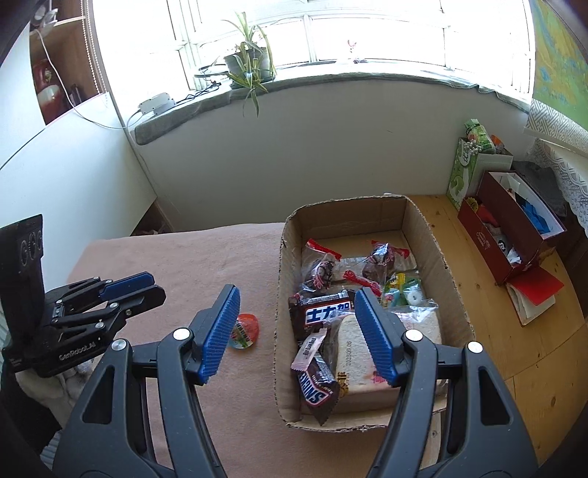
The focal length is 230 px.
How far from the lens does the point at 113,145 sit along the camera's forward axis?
57.9 centimetres

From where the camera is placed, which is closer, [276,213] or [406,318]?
[406,318]

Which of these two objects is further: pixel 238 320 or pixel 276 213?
pixel 276 213

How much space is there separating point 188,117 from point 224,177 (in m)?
0.25

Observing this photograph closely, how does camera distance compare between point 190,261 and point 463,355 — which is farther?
point 190,261

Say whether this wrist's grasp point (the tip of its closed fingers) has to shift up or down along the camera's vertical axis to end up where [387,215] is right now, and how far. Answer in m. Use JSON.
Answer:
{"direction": "up", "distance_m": 0.060}

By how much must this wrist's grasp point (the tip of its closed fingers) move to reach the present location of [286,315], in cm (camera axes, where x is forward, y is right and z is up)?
(8.6, -1.0, -4.6)

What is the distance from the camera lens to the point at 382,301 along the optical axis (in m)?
0.23

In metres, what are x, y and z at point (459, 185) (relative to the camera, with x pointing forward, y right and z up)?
(0.626, 0.574, 0.162)

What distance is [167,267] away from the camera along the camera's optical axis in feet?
1.17

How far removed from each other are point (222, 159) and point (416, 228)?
64.8cm

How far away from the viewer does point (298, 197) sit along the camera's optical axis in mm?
807

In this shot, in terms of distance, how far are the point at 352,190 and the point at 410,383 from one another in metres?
0.77

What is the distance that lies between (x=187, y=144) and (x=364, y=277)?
2.330 feet

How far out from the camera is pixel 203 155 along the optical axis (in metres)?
0.70

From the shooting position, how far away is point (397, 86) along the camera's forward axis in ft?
1.65

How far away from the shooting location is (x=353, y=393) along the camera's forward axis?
155 millimetres

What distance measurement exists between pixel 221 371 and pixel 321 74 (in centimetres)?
68.9

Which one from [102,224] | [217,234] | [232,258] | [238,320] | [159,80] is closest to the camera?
[238,320]

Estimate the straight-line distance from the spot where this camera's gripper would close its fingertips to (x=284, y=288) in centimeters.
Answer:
10.7

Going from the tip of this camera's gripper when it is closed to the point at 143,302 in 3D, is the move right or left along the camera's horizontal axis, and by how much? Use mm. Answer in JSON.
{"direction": "left", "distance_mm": 125}

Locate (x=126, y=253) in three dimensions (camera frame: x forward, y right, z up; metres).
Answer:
(0.406, -0.381, -0.048)

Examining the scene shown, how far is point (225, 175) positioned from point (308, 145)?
0.31 metres

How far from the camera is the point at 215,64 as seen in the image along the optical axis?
0.95 m

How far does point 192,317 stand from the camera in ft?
0.91

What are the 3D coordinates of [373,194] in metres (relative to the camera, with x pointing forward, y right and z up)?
(0.776, 0.281, 0.136)

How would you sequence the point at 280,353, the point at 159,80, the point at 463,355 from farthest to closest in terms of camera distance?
1. the point at 159,80
2. the point at 280,353
3. the point at 463,355
